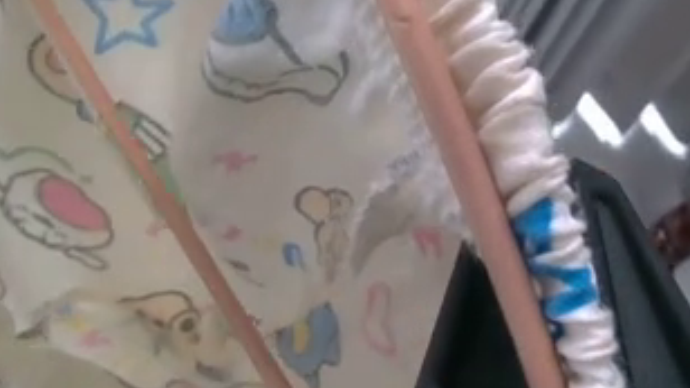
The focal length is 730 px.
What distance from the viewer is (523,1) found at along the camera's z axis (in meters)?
1.121

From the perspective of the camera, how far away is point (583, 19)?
1151 mm

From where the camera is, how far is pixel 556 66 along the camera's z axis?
1246mm

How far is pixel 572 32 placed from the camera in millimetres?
1184

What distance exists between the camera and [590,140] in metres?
1.506
